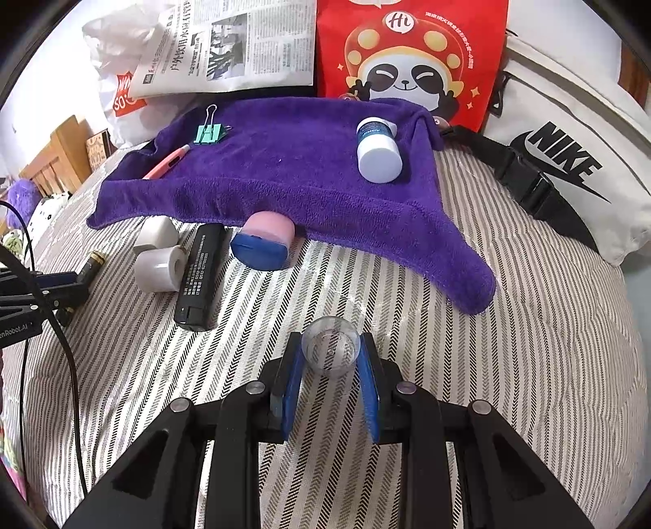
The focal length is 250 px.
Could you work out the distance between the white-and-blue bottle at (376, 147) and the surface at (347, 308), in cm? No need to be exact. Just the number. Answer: 13
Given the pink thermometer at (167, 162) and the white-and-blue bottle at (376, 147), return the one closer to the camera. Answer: white-and-blue bottle
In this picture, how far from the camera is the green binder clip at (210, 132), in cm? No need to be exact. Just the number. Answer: 25
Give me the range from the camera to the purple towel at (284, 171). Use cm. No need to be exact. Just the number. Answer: 21
